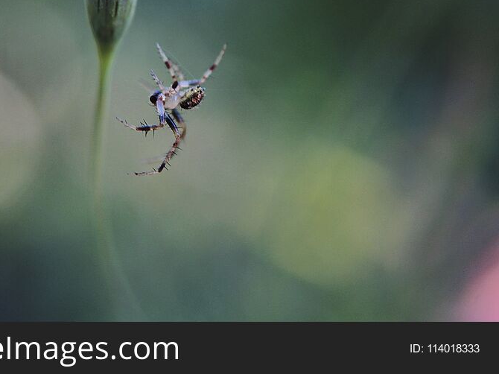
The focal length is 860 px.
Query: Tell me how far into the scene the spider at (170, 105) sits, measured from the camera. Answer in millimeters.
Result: ~68 millimeters
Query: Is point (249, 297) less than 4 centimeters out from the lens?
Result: no
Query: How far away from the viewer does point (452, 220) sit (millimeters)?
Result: ~70 millimeters
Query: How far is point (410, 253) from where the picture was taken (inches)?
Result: ~2.8 inches
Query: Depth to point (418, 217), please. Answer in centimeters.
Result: ~7.2 centimeters
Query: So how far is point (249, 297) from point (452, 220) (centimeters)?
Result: ~1.8 centimeters
